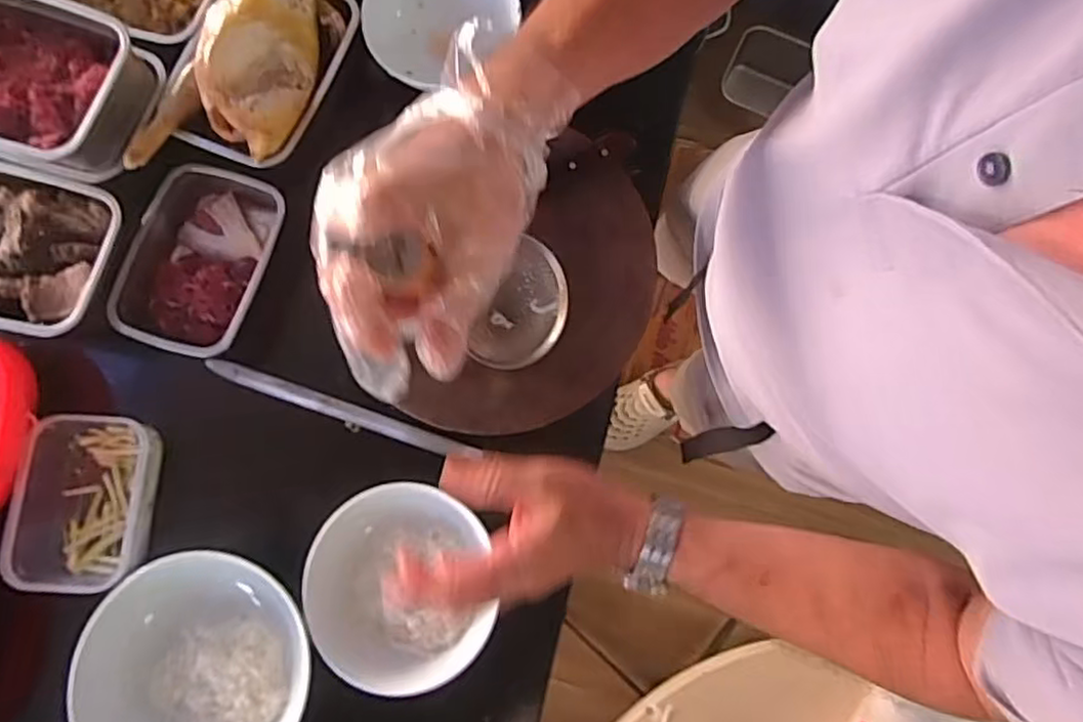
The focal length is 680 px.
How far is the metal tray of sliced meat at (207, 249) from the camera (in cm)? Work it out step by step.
Opposite edges: (234, 173), (159, 349)
Real span: about 19.5 cm
Span in pixels = sqrt((234 - 159)^2 + (349 - 173)^2) = 191 px
Depth = focal length * real span / span in pixels = 680 * 19.5 / 191 = 69.4 cm
